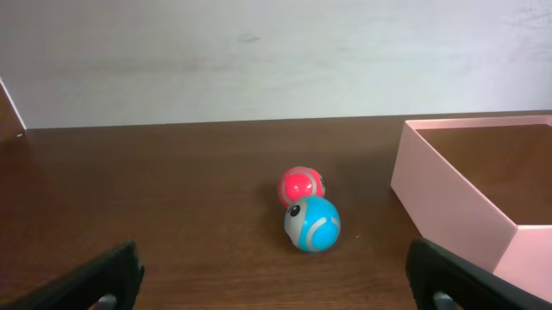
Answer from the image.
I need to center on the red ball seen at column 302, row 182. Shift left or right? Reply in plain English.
From what I can see, right.

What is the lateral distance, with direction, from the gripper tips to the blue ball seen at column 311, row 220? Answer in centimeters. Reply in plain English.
Estimate: 3.5 cm to the right.

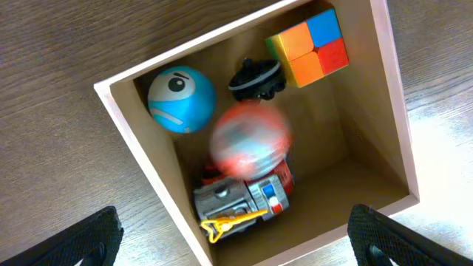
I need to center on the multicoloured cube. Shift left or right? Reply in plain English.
From what I can see, right.

